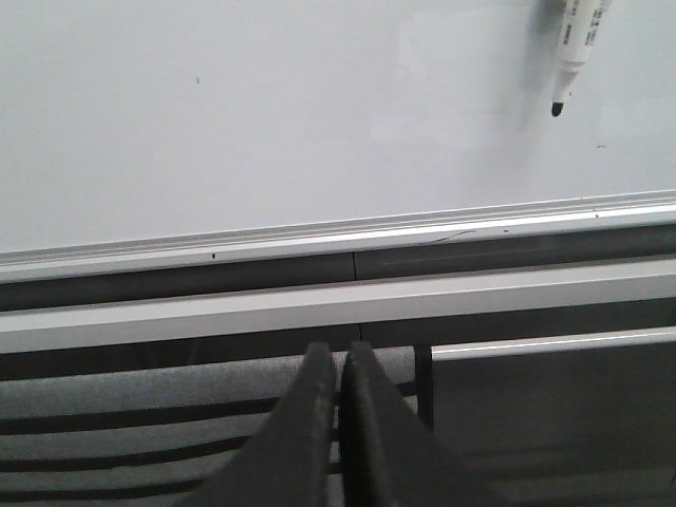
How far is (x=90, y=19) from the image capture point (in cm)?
24.4

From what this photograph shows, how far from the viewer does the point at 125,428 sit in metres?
0.387

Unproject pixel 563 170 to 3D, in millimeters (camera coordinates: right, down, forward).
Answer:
(124, -34, 289)

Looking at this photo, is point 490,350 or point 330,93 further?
point 490,350

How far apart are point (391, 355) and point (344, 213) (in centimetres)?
12.1

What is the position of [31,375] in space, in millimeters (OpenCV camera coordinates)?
(-216, 101, 370)

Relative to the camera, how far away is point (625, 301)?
1.115ft

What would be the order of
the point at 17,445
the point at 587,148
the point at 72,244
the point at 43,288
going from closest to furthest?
the point at 587,148
the point at 72,244
the point at 43,288
the point at 17,445

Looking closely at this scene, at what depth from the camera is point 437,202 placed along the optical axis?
29.8 centimetres

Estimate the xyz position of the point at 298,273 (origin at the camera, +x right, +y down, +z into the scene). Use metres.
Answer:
(-0.026, 0.026, 0.332)

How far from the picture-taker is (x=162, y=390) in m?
0.371

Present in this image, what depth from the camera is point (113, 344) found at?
0.355m

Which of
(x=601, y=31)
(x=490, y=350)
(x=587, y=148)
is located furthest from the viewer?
(x=490, y=350)

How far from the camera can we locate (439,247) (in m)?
0.317

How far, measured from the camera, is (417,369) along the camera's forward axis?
37.1 centimetres

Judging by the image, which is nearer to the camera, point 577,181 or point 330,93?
point 330,93

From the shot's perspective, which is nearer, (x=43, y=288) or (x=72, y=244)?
(x=72, y=244)

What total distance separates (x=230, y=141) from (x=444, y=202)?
12.4 cm

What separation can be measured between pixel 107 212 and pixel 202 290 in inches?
3.07

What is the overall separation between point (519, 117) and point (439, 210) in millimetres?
65

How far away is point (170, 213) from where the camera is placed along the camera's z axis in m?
0.300

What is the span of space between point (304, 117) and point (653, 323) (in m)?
0.275

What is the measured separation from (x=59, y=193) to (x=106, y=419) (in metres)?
0.183
